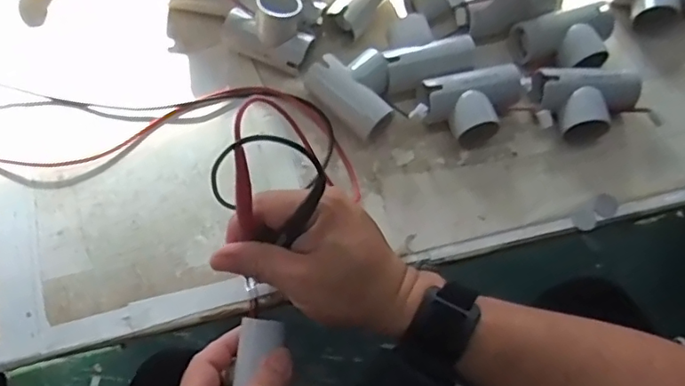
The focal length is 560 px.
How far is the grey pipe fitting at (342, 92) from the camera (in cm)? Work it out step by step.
Edges: (312, 64), (381, 129)
Actual span ≈ 7.8 cm
Span in pixels = √((381 − 312)² + (129 − 64)²) = 95 px
Depth = focal length × actual span ÷ span in pixels = 560 × 7.8 ÷ 95 = 46.0 cm
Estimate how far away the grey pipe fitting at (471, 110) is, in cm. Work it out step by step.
Edges: (423, 118), (523, 97)
Actual span ≈ 8.1 cm
Span in pixels = √((523 − 423)² + (118 − 97)²) = 102 px
Depth = focal length × actual span ÷ span in pixels = 560 × 8.1 ÷ 102 = 44.5 cm
